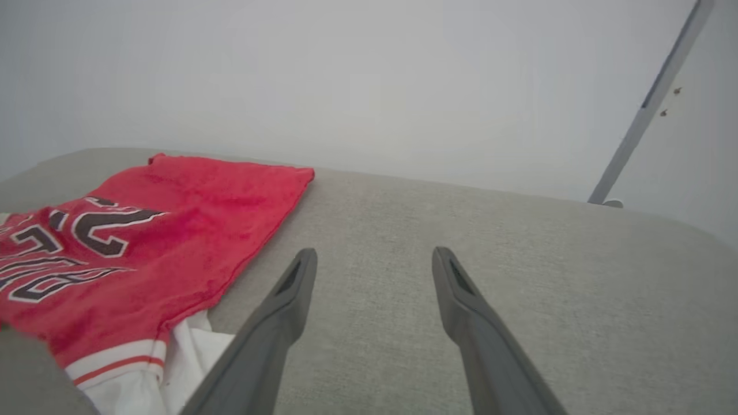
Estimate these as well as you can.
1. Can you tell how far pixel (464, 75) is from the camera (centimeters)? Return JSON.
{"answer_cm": 46.1}
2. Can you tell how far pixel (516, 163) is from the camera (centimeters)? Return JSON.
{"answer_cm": 53.1}
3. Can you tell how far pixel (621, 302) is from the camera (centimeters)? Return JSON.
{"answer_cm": 24.2}
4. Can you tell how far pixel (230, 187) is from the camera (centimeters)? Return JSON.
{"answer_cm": 31.4}
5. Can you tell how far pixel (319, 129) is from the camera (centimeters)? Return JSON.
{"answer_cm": 56.1}
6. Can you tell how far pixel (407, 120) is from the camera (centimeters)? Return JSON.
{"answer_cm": 52.0}
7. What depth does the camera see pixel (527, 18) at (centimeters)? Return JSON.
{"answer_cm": 40.1}
